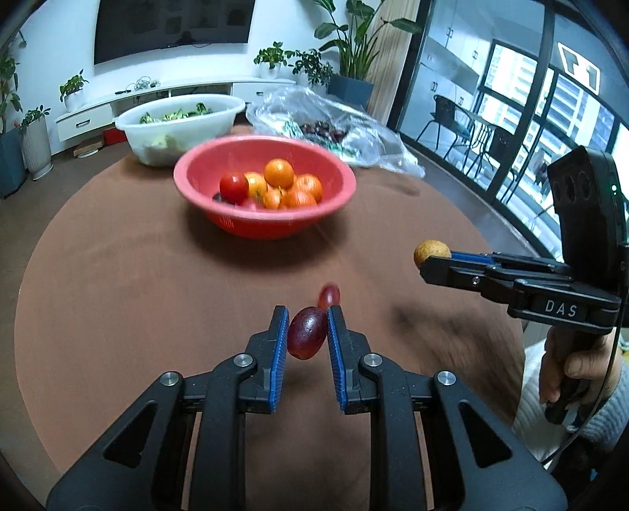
Input: Need depth of the spot at <339, 55> from the camera. Use inches.
Output: 67.7 inches
Input: Which object has the greater depth, the spot at <165, 153> or the spot at <249, 131>?
Output: the spot at <249, 131>
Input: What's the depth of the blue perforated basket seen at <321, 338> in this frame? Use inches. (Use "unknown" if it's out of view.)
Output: unknown
Input: Give a pixel on a small red grape, and its distance along the optical axis in inches. (Use "unknown" if it's out of view.)
Output: <329, 297>, 7.6 inches
Input: Where along the depth axis is the brown table seen at <118, 275>, counting from the camera? Use inches. (Use "unknown" if it's out of view.)
Output: 7.1 inches
Input: At which pixel can you see a red tomato, and how far away, in inches? (Use "unknown" if it's out of view.)
Output: <234, 188>, 9.1 inches
